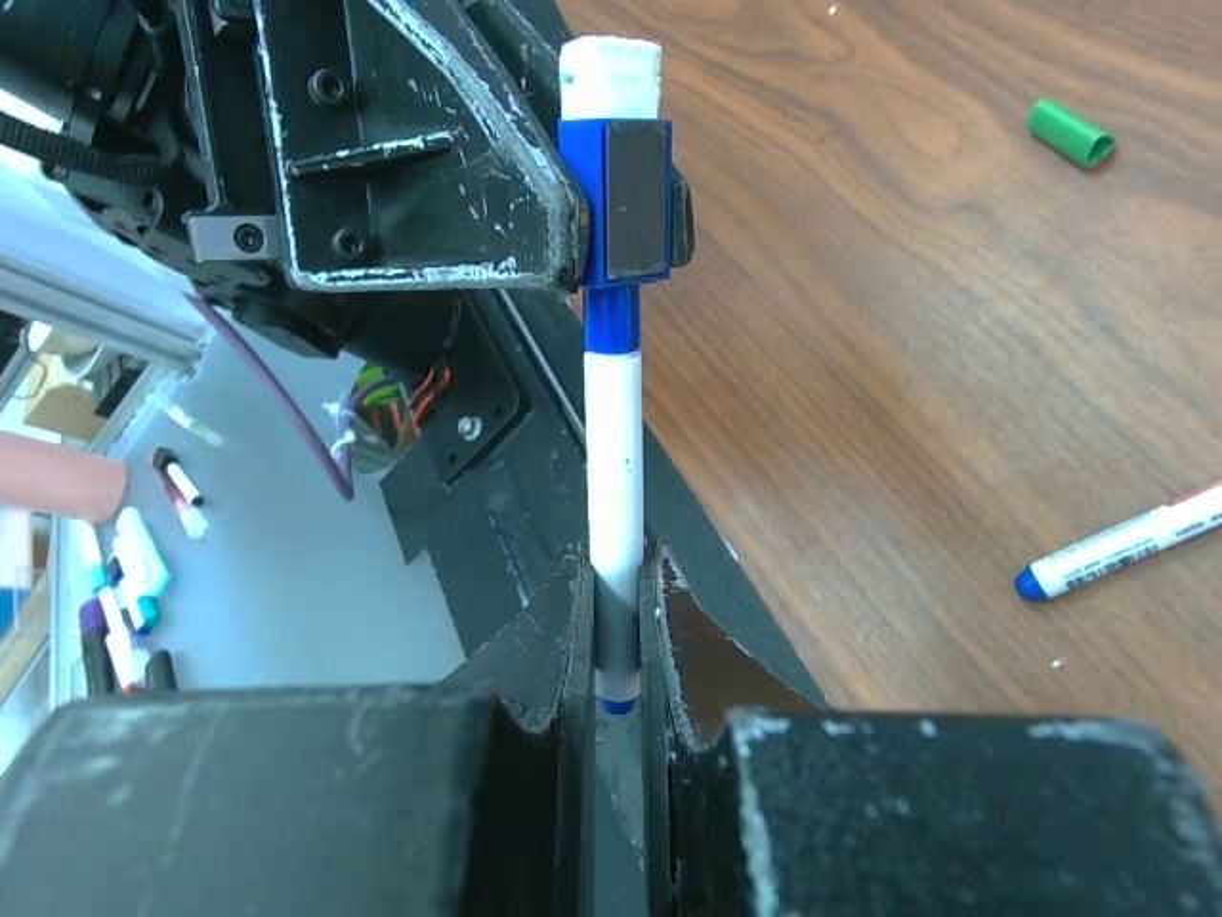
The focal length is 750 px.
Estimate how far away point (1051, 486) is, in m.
0.248
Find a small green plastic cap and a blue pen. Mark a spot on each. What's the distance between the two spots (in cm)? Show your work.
Small green plastic cap: pixel (1066, 132), depth ≈ 26.7 cm
Blue pen: pixel (613, 134), depth ≈ 10.1 cm
Gap across the image ≈ 17.7 cm
Depth gap = 26.7 - 10.1 = 16.6 cm
Straight-line distance = √(gap across the image² + depth gap²) = √(17.7² + 16.6²) = 24.3 cm
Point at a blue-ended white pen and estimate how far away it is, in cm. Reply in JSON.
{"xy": [1194, 514], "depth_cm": 21.5}
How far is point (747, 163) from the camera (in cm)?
36.5
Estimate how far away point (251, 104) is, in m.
0.154
